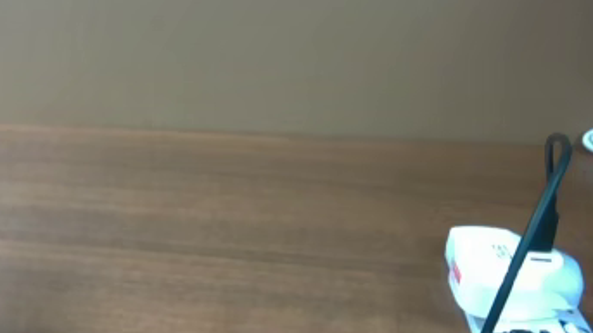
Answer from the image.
the spot at (414,164) compared to the spot at (128,285), nearer: spot at (128,285)
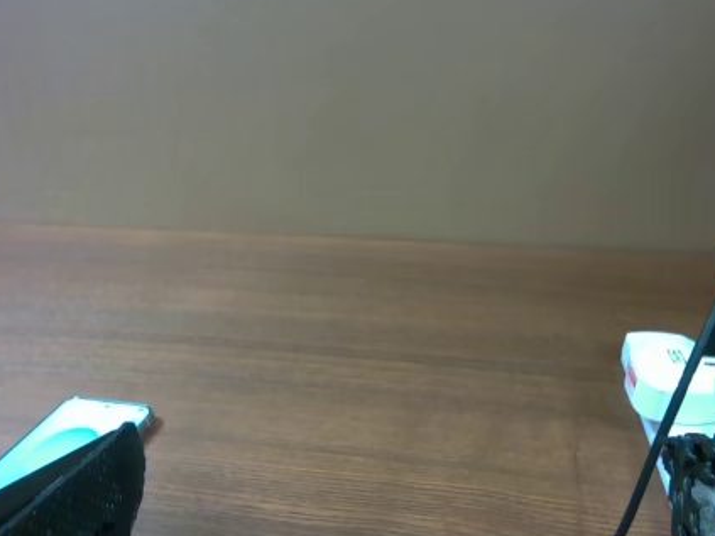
the spot at (633,158) compared to the spot at (254,345), nearer: spot at (254,345)
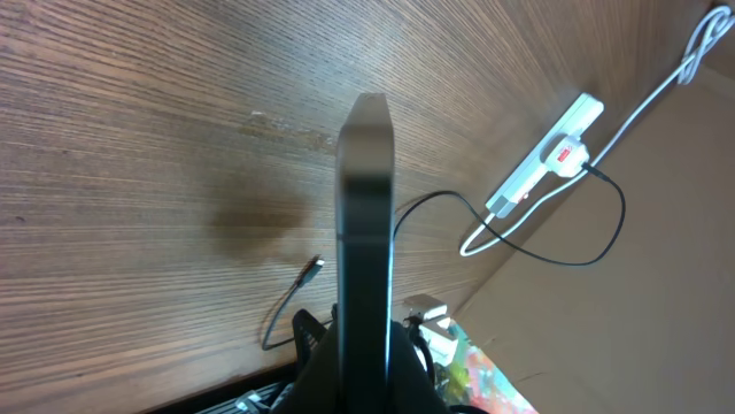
the spot at (621,262) compared to the spot at (223,280), nearer: spot at (223,280)
